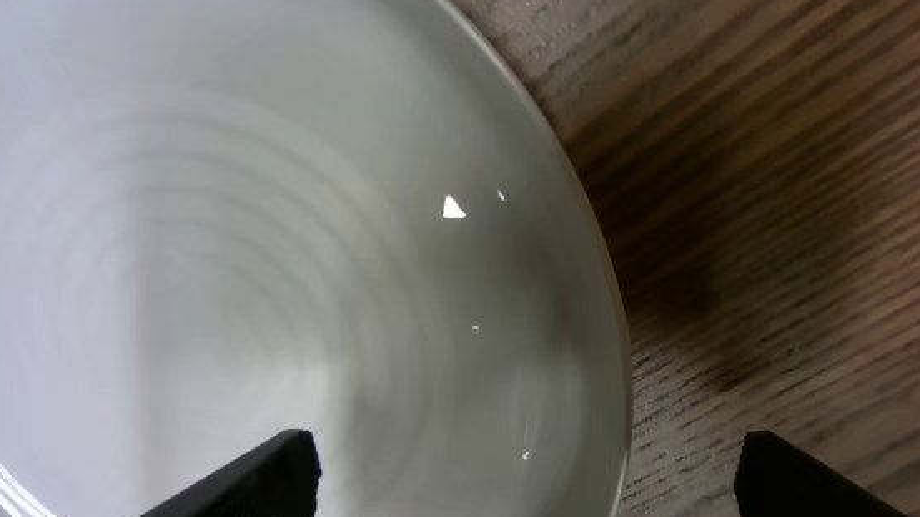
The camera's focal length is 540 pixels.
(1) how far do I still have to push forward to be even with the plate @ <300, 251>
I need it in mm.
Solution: Roughly 32mm.
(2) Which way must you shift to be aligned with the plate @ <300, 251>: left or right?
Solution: Left.
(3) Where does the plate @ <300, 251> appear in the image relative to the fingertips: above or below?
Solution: Above.
